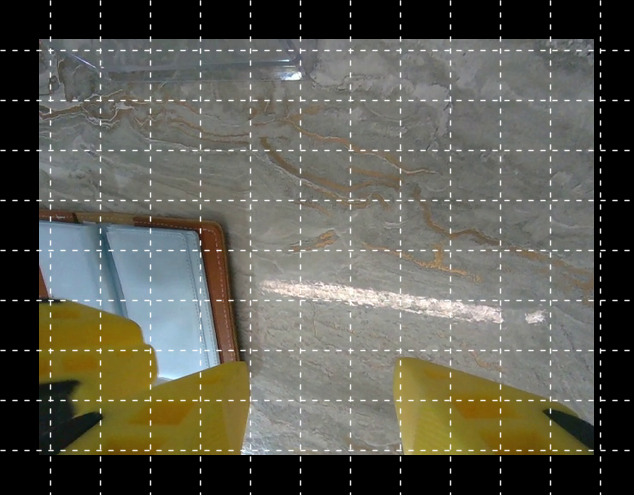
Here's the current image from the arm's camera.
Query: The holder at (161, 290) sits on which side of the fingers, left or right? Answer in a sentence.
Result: That's left.
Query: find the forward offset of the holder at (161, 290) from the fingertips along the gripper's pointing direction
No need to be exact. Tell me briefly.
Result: 3 in.
